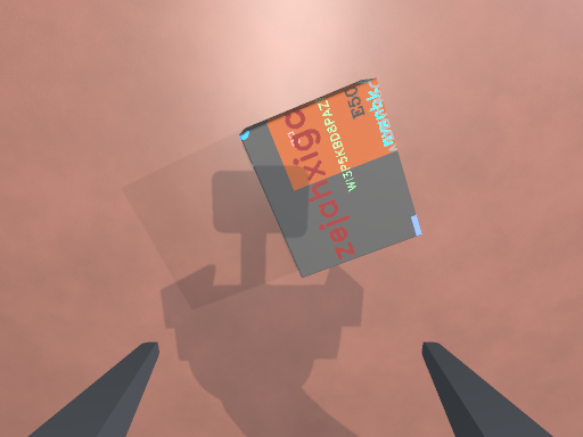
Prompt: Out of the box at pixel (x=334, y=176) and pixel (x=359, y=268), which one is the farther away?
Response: The more distant is pixel (x=359, y=268).

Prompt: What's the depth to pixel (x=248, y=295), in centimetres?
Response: Looks like 25.9 centimetres.

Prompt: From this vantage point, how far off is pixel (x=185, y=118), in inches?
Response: Approximately 8.5 inches.

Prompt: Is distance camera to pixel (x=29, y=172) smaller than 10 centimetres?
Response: No.

